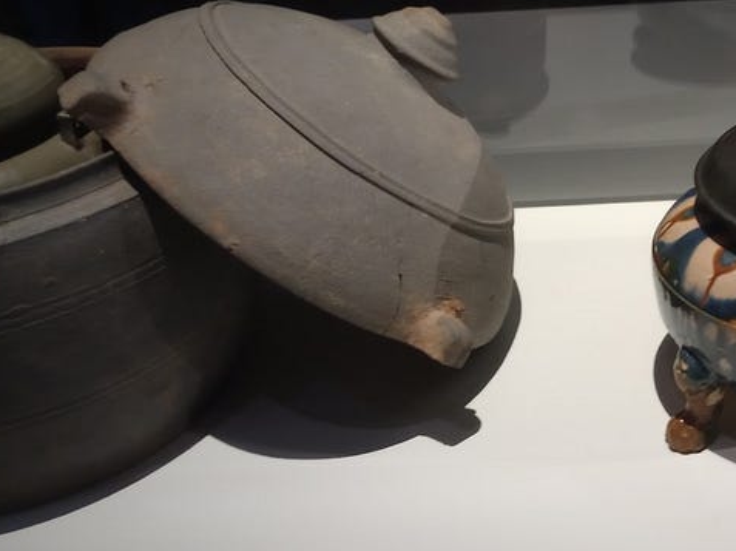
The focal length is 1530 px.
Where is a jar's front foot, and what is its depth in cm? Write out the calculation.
Location: (696, 405)
Opposite edges: (690, 452), (698, 355)
Size in the image = √((698 - 690)² + (452 - 355)²) = 97 px
Actual size ≈ 5.3 cm
Distance = focal length × actual size / size in the image = 1530 × 5.3 / 97 = 83.6 cm
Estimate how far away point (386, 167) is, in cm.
79.9
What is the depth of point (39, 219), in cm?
74.8
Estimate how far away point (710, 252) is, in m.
0.783
